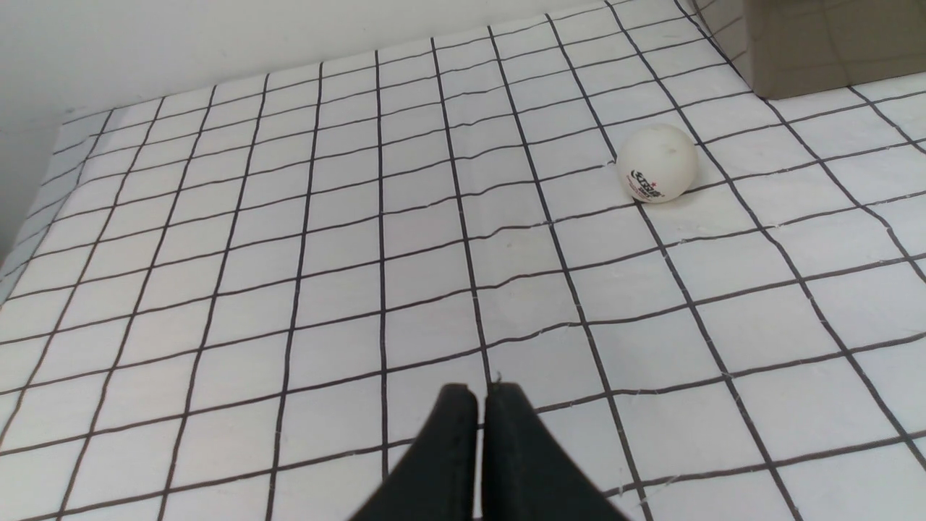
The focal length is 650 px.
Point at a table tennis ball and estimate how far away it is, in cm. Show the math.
Location: (657, 158)
Endpoints: (641, 128), (673, 198)
Size in pixels = sqrt((673 - 641)**2 + (198 - 128)**2) = 77 px
Physical size ~ 3.8 cm
Depth = focal length * physical size / size in pixels = 650 * 3.8 / 77 = 32.1 cm
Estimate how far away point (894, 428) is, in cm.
23.2
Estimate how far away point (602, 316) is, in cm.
29.4
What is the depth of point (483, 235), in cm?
34.9
